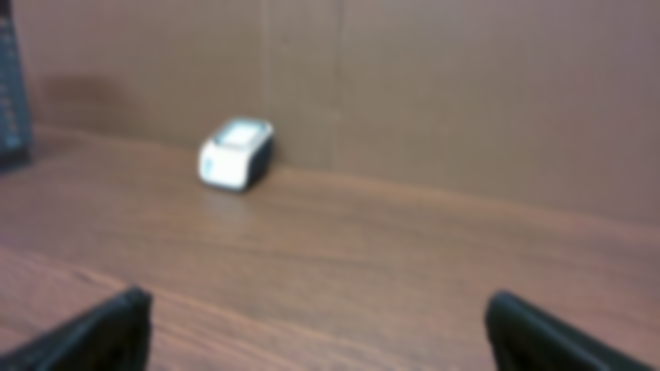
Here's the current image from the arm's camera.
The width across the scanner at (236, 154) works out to 0.12 m.
